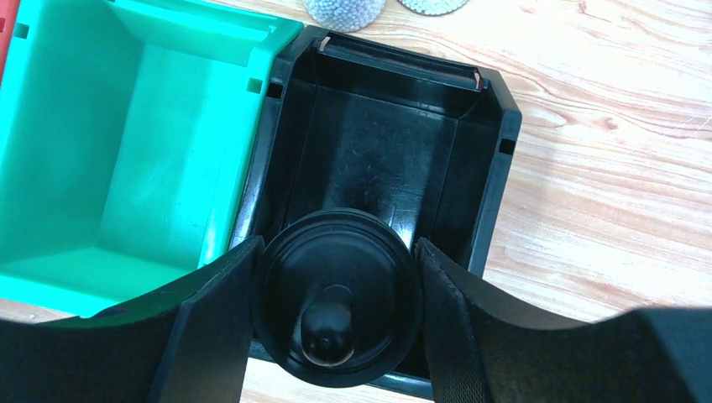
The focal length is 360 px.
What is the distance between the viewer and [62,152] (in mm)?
197

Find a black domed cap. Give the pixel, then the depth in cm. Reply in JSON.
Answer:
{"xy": [336, 286], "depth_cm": 12.1}

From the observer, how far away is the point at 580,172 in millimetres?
247

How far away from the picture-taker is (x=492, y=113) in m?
0.182

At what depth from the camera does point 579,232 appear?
9.70 inches

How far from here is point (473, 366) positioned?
7.3 cm

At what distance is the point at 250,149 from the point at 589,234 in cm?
23.0

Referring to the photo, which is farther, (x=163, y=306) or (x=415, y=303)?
(x=415, y=303)

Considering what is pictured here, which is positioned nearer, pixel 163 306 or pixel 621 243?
pixel 163 306

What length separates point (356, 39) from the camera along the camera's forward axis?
211mm

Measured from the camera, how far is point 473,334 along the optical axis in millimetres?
74

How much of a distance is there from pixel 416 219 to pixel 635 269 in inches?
6.15

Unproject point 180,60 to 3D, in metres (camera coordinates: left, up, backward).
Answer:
(0.117, 0.095, -0.243)

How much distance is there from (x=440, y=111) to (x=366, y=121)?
0.162ft

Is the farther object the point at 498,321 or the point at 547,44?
the point at 547,44

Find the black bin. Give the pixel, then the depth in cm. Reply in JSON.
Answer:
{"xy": [496, 168], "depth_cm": 16.7}

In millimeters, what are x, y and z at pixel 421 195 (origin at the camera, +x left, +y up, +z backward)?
(-47, 3, -244)

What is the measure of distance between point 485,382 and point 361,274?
0.200 feet

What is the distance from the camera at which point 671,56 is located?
0.249 meters
